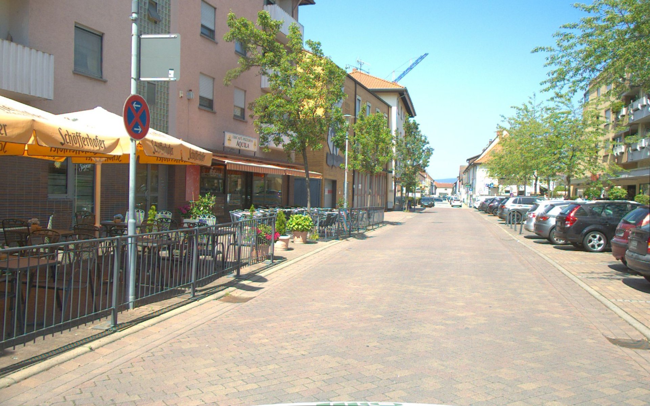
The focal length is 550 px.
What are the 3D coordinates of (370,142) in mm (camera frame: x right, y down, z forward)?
(2121, -2911, 29019)

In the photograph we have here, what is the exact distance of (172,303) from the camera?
777cm

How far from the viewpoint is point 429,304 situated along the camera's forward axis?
318 inches

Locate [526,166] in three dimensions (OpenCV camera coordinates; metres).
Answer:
(14.27, -2.28, 39.69)

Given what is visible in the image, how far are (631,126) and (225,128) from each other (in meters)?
34.1

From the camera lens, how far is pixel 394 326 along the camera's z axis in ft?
22.1

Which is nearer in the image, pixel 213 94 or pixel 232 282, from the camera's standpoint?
pixel 232 282

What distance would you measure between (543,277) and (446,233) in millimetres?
11785

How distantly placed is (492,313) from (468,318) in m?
0.63

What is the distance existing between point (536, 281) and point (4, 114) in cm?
936

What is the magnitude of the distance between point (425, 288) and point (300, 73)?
9568 millimetres

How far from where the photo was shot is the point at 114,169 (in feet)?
57.0

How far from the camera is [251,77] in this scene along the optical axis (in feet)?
86.3

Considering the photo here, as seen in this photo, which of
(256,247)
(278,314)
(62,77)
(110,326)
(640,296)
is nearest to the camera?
(110,326)

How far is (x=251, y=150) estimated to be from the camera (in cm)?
2505

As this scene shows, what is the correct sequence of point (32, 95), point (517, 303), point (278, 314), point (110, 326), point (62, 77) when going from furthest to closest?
point (62, 77) → point (32, 95) → point (517, 303) → point (278, 314) → point (110, 326)

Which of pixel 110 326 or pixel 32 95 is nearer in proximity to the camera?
pixel 110 326

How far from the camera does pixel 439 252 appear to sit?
14.9m

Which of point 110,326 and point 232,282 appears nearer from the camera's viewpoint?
point 110,326

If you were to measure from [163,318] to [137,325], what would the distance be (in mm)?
567

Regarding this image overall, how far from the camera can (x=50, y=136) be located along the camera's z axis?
6.11 meters

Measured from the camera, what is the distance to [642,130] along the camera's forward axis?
40259 mm

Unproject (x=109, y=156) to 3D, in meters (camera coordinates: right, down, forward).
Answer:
(-2.98, -0.55, 7.39)
